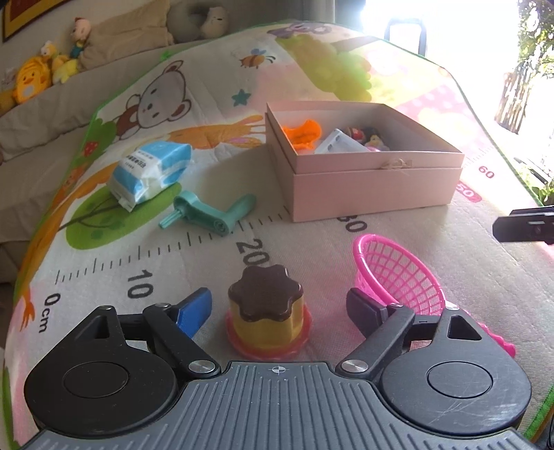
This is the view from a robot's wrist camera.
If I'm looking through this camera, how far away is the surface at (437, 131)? Close to 16.2 in.
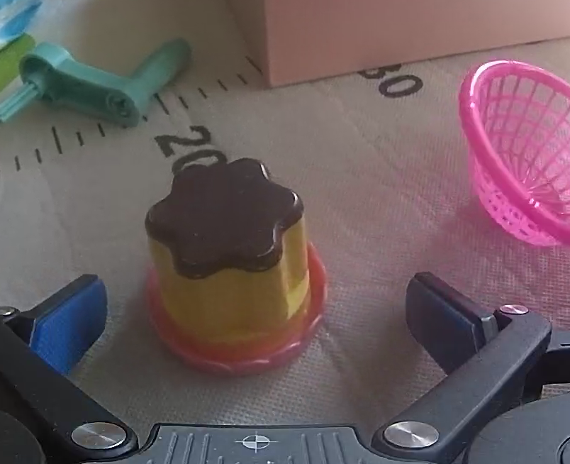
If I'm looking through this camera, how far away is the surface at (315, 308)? Close to 6.5 in.
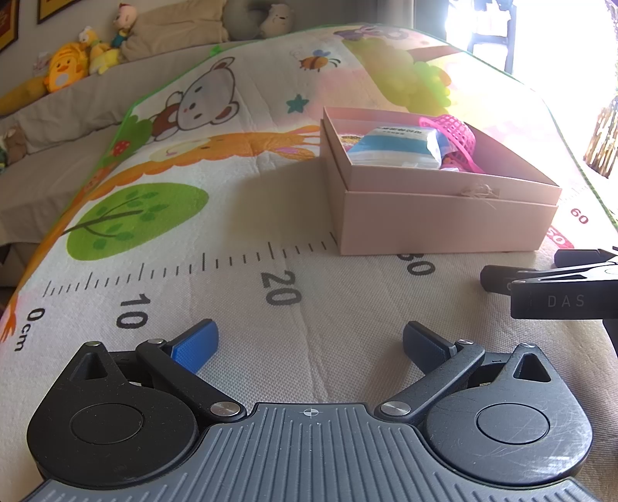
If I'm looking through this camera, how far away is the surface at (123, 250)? Close to 8.3 in.
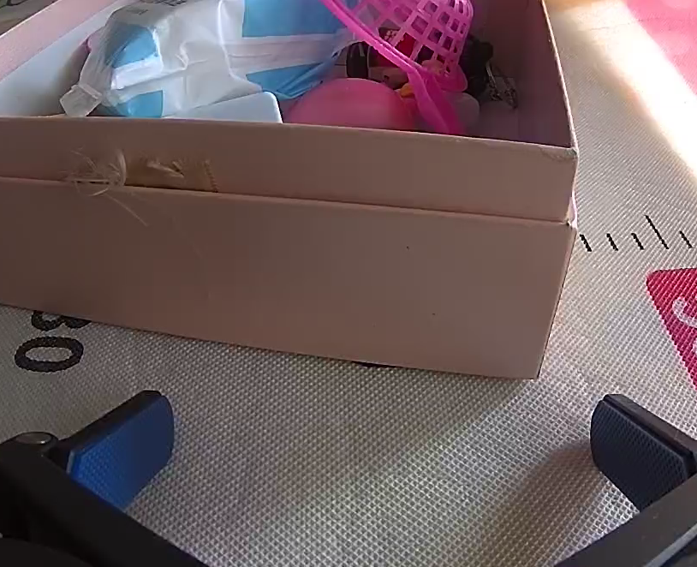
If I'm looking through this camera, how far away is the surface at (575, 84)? Close to 11.8 in.
